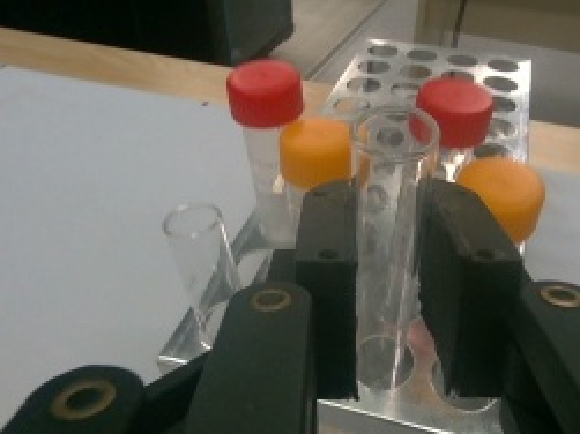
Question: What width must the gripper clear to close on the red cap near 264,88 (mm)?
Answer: around 19 millimeters

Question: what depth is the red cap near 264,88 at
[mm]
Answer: around 135 millimeters

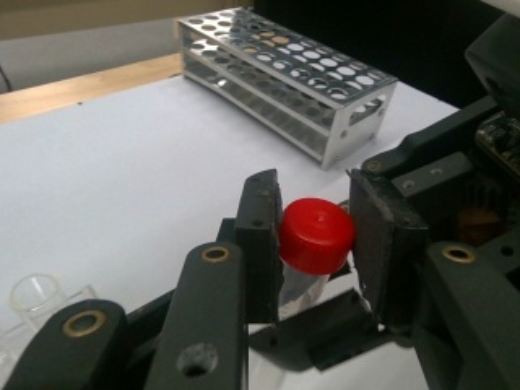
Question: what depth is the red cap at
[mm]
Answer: around 99 millimeters

